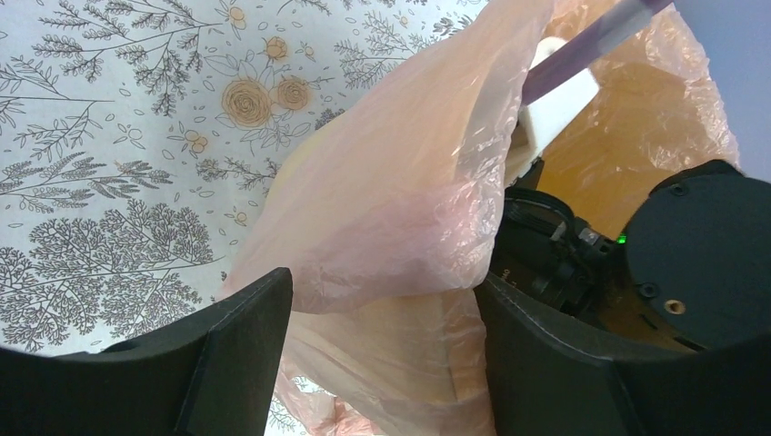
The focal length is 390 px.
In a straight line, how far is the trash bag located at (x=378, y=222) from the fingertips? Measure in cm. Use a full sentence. The gap from the gripper tips to the trash bag located at (x=378, y=222) is around 3.9 cm.
